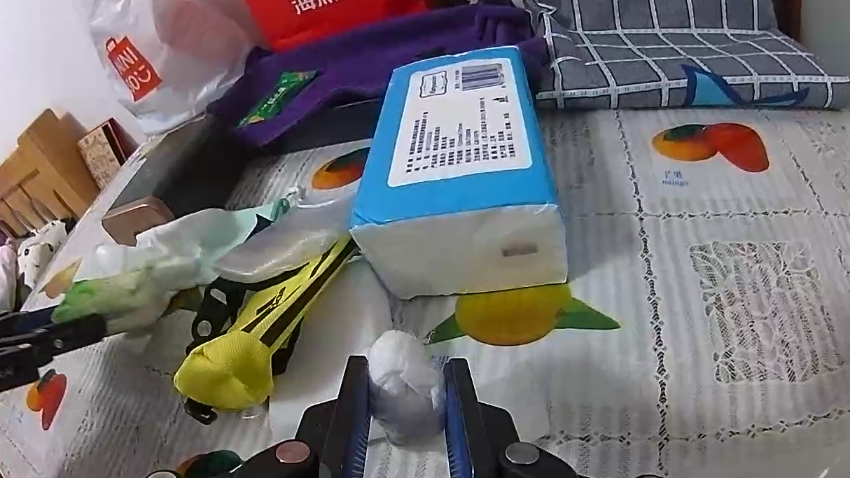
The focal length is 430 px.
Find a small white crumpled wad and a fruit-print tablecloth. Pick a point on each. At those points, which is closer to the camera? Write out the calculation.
Small white crumpled wad: at (402, 385), depth: about 11.1 cm
Fruit-print tablecloth: at (748, 274), depth: about 16.0 cm
Comparison: 11.1 < 16.0
Answer: small white crumpled wad
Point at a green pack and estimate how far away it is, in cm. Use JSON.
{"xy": [117, 294], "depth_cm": 23.5}
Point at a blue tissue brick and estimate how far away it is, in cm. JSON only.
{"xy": [461, 176], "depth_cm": 17.9}
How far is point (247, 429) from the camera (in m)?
0.195
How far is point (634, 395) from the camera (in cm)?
14.9
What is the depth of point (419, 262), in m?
0.193
